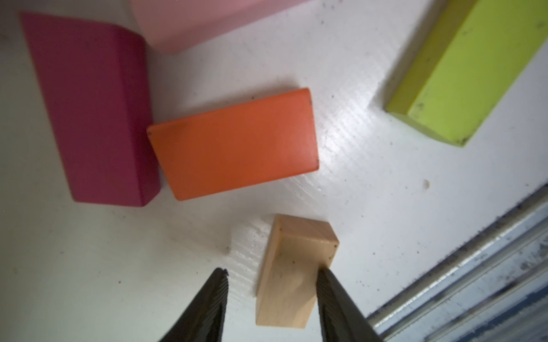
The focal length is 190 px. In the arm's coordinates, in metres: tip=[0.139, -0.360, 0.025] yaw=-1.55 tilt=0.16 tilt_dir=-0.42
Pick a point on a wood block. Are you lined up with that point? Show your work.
Wood block: pixel (303, 244)
Spot straight below the gripper: (273, 277)
Error right in the picture ~ 0.014 m
Error up in the picture ~ 0.019 m
Picture right, in the arm's axes = (cos(yaw), sin(yaw)) = (cos(-1.55), sin(-1.55)) = (0.021, -1.000)
Picture up, in the arm's axes = (-sin(yaw), cos(yaw)) = (1.000, 0.021)
Move = error right * picture right + error up * picture up = 0.014 * (0.021, -1.000) + 0.019 * (1.000, 0.021) = (0.019, -0.014) m
Target = tip + move = (0.139, -0.360) + (0.019, -0.014) = (0.158, -0.374) m
Length of the move = sqrt(0.019**2 + (-0.014)**2) = 0.024 m
Lined up (within 0.02 m)? 0.024 >= 0.02, so no
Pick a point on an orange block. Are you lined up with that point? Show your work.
Orange block: pixel (248, 144)
Spot straight below the gripper: (273, 277)
Error right in the picture ~ -0.010 m
Error up in the picture ~ 0.063 m
Picture right, in the arm's axes = (cos(yaw), sin(yaw)) = (cos(-1.55), sin(-1.55)) = (0.021, -1.000)
Picture up, in the arm's axes = (-sin(yaw), cos(yaw)) = (1.000, 0.021)
Move = error right * picture right + error up * picture up = -0.010 * (0.021, -1.000) + 0.063 * (1.000, 0.021) = (0.063, 0.011) m
Target = tip + move = (0.139, -0.360) + (0.063, 0.011) = (0.202, -0.349) m
Length of the move = sqrt(0.063**2 + 0.011**2) = 0.064 m
Lined up (within 0.02 m)? 0.064 >= 0.02, so no
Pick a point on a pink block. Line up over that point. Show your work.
Pink block: pixel (88, 56)
Spot straight below the gripper: (273, 277)
Error right in the picture ~ -0.058 m
Error up in the picture ~ 0.091 m
Picture right, in the arm's axes = (cos(yaw), sin(yaw)) = (cos(-1.55), sin(-1.55)) = (0.021, -1.000)
Picture up, in the arm's axes = (-sin(yaw), cos(yaw)) = (1.000, 0.021)
Move = error right * picture right + error up * picture up = -0.058 * (0.021, -1.000) + 0.091 * (1.000, 0.021) = (0.090, 0.060) m
Target = tip + move = (0.139, -0.360) + (0.090, 0.060) = (0.229, -0.300) m
Length of the move = sqrt(0.090**2 + 0.060**2) = 0.108 m
Lined up to begin with (within 0.02 m)? 0.108 >= 0.02, so no
